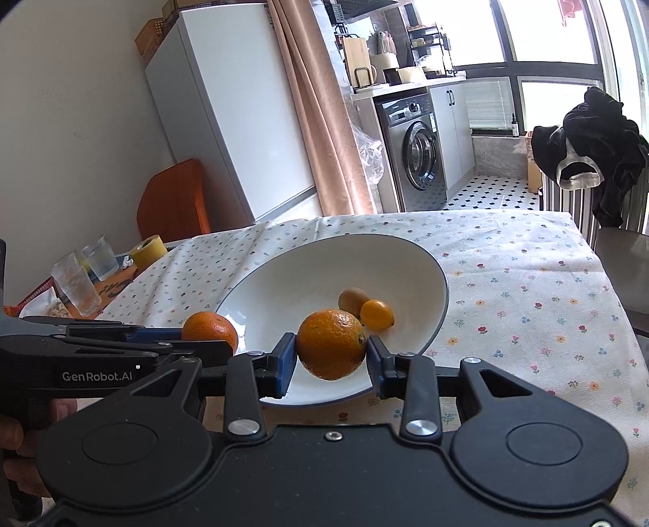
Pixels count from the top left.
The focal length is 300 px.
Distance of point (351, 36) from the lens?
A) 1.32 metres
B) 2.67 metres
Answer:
A
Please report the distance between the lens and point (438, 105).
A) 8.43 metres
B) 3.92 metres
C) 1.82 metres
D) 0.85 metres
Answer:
C
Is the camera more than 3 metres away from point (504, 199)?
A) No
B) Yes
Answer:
A
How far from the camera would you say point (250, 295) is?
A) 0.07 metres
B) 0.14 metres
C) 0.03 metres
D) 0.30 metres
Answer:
D
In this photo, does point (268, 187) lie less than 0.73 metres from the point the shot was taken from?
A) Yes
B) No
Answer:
B
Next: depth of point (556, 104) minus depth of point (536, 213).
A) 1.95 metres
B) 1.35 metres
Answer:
B
